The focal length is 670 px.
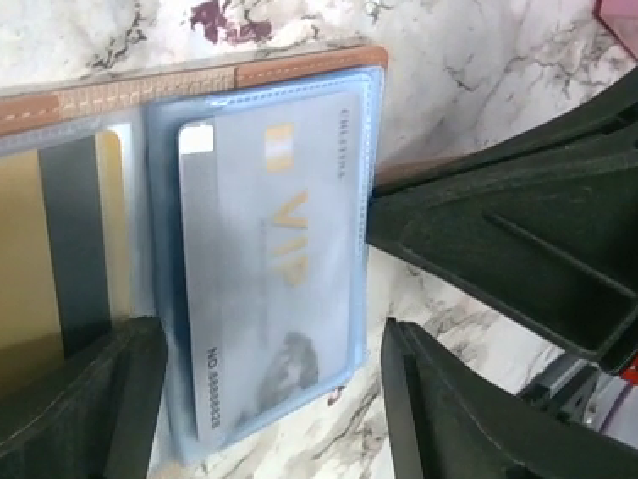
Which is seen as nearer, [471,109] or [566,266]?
[566,266]

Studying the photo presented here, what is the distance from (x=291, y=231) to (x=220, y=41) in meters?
0.050

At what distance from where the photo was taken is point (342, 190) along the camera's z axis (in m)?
0.183

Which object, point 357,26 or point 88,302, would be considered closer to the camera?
point 88,302

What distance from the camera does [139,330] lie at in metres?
0.131

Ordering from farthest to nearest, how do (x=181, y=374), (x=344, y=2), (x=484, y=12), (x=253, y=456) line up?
(x=484, y=12)
(x=253, y=456)
(x=344, y=2)
(x=181, y=374)

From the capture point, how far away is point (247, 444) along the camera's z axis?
204 mm

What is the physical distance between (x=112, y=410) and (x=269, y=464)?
119 millimetres

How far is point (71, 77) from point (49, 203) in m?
0.025

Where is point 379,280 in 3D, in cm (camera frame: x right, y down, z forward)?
(2.2, 1.5, 23.8)

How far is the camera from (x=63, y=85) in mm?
124

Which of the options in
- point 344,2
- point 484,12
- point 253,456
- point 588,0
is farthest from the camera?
point 588,0

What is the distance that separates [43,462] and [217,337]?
8.3 cm

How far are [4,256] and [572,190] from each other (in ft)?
0.481

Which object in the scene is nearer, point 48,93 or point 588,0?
point 48,93

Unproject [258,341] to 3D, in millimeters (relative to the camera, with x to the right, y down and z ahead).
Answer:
(-16, 27, 173)

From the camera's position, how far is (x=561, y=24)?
29.7 cm

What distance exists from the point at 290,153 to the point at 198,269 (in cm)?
3.7

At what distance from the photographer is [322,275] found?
18.6cm

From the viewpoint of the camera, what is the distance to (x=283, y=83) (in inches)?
6.41

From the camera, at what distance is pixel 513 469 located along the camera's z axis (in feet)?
0.219

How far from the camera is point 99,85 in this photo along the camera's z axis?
5.08 inches

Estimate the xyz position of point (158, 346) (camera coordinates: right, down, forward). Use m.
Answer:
(-0.035, 0.023, 0.143)
